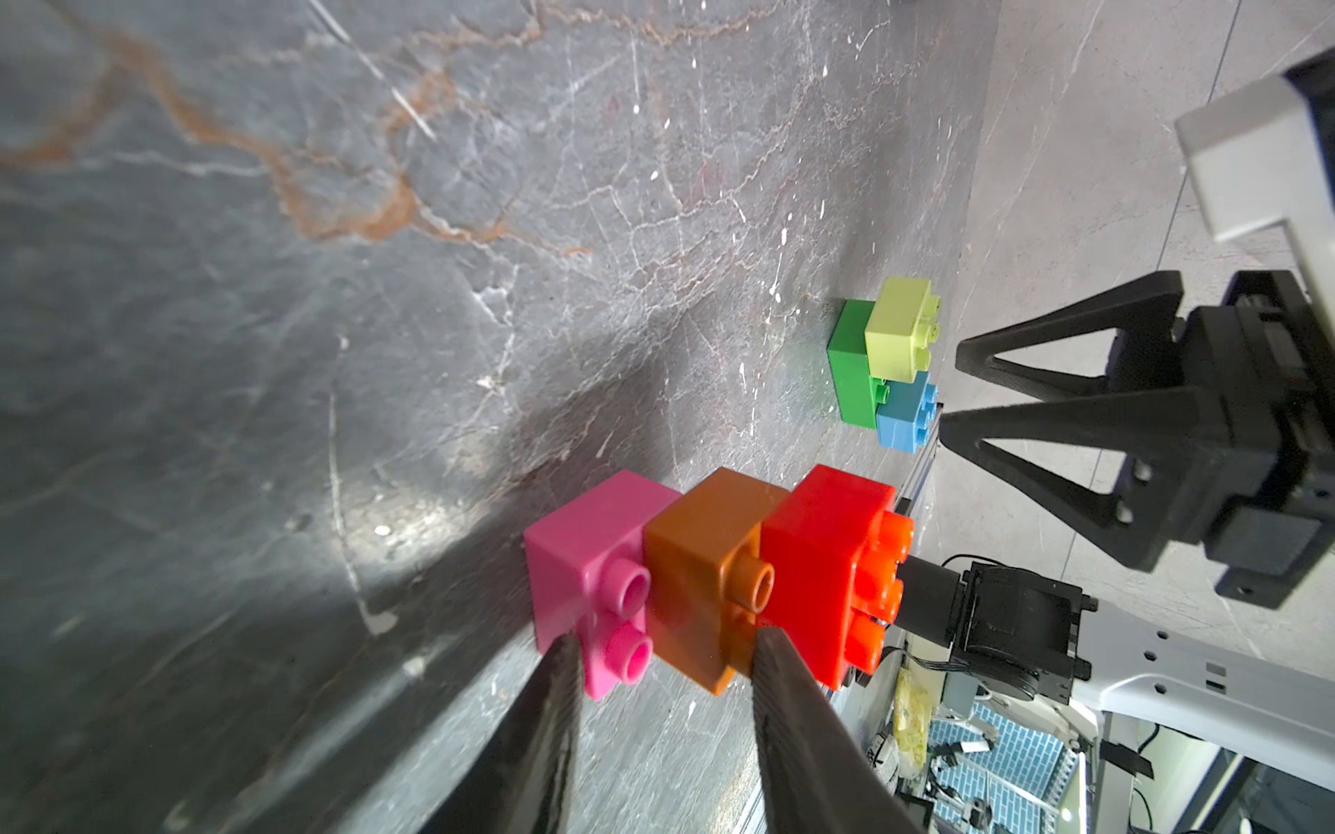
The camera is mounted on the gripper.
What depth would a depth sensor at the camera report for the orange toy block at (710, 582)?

3.5 inches

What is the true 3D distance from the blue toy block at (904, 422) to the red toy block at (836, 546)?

7.1 inches

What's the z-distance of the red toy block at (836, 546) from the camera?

3.6 inches

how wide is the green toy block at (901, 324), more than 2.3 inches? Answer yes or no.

no

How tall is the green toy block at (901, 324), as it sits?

1.6 inches

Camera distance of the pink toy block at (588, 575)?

3.4 inches

